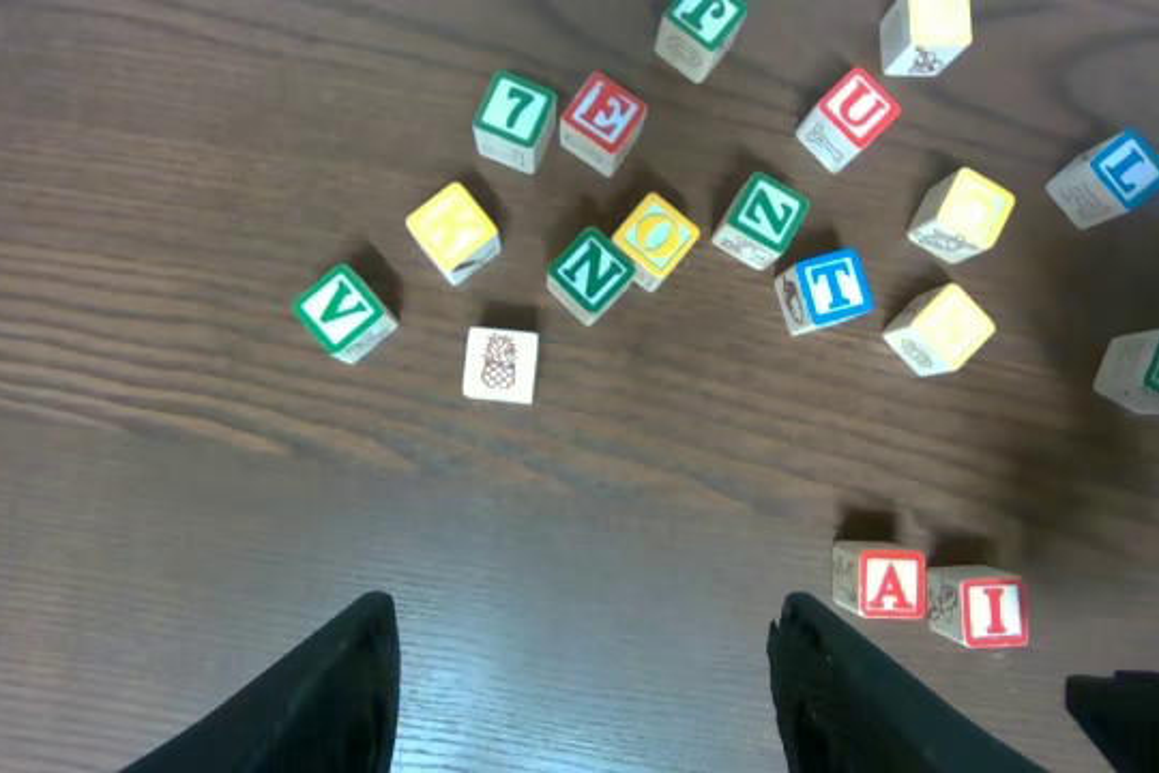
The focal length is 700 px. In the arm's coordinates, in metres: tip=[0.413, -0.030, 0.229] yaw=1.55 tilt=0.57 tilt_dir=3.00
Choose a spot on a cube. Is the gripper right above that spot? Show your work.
Cube: at (1112, 179)
Spot straight below the gripper: (537, 515)
Error right in the image ≈ 0.269 m
Error up in the image ≈ 0.159 m
Image right, in the arm's axes = (cos(yaw), sin(yaw)) = (cos(1.55), sin(1.55)) = (0.021, 1.000)
Image up, in the arm's axes = (-sin(yaw), cos(yaw)) = (-1.000, 0.021)
Move = error right * image right + error up * image up = 0.269 * (0.021, 1.000) + 0.159 * (-1.000, 0.021) = (-0.153, 0.272) m
Goal = tip + move = (0.413, -0.030) + (-0.153, 0.272) = (0.260, 0.242) m
Distance to move = sqrt((-0.153)^2 + 0.272^2) = 0.312 m
Lined up (within 0.02 m)? 0.312 >= 0.02, so no
